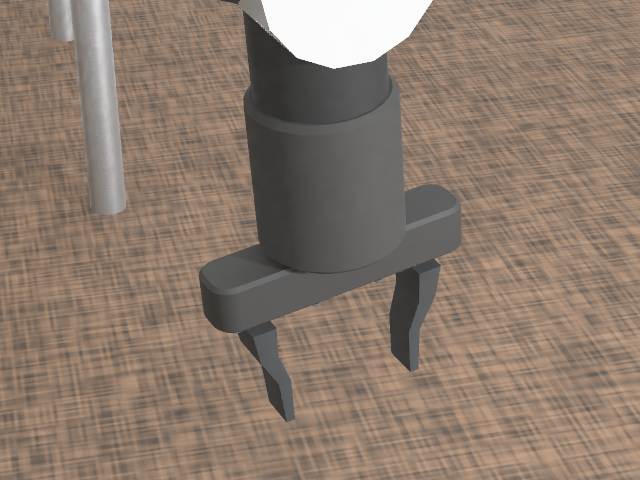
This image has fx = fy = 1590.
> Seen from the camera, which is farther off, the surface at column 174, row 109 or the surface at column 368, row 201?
I'd go with the surface at column 174, row 109.
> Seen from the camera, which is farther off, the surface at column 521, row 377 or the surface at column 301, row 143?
I'd go with the surface at column 521, row 377.
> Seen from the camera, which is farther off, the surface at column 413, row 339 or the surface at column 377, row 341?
I'd go with the surface at column 377, row 341.
